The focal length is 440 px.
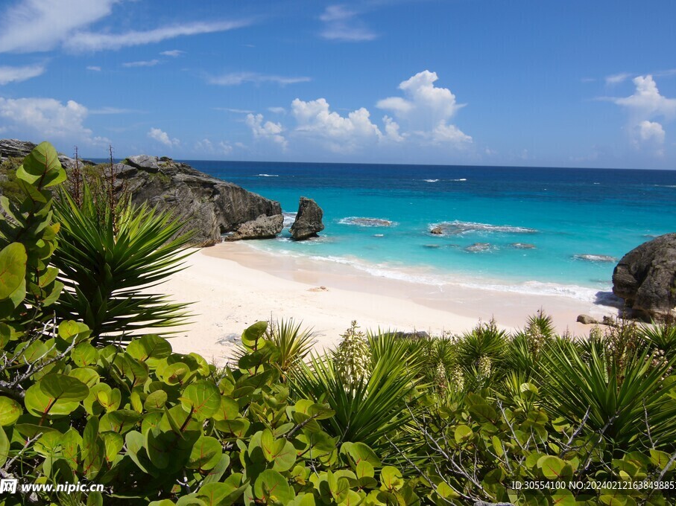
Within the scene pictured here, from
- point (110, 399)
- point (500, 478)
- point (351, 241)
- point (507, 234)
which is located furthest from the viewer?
point (507, 234)

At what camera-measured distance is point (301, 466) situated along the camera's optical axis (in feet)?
4.61

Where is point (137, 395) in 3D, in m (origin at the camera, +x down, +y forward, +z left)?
(0.46, 1.39, 0.64)

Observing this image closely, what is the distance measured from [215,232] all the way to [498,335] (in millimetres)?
23412

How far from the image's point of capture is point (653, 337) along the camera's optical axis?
5.47 metres

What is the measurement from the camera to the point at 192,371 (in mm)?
1628

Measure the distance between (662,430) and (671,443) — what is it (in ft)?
0.54

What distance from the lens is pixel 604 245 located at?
3300cm

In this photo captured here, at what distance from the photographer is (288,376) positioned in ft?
8.65

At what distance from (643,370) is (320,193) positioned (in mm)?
68723

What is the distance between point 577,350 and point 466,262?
2141 centimetres

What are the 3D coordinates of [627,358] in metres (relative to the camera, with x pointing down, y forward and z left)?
(0.69, 2.93, -1.90)

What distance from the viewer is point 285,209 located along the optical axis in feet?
169

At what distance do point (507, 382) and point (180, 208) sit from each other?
24.4 meters

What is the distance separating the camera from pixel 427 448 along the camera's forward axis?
6.99 ft

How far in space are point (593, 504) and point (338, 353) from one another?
1.43 m

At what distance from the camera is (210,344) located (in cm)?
967

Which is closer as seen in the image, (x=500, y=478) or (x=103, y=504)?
(x=103, y=504)

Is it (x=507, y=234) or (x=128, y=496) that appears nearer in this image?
(x=128, y=496)

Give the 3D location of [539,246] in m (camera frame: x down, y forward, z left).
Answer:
(-0.44, 31.42, -14.22)

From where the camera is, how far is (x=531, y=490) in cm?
153

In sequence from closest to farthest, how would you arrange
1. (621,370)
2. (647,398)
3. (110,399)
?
(110,399), (647,398), (621,370)

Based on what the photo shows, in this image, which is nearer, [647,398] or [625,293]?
[647,398]
